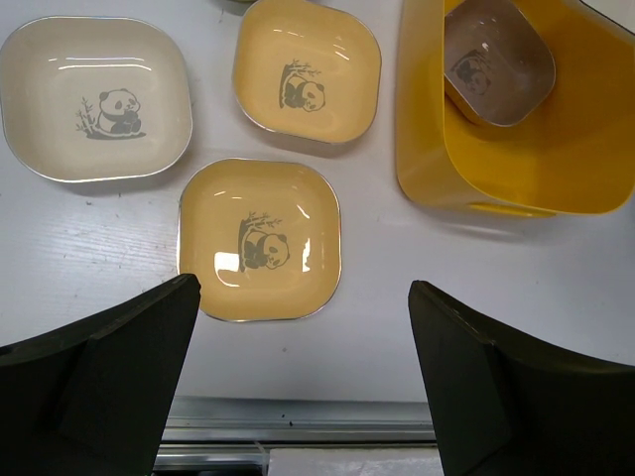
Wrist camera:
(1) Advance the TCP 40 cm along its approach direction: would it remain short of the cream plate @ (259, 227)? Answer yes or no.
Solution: no
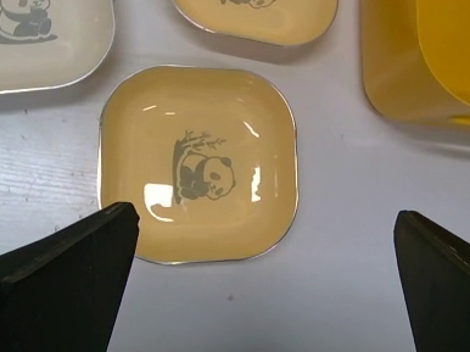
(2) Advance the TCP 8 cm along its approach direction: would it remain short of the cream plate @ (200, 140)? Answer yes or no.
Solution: yes
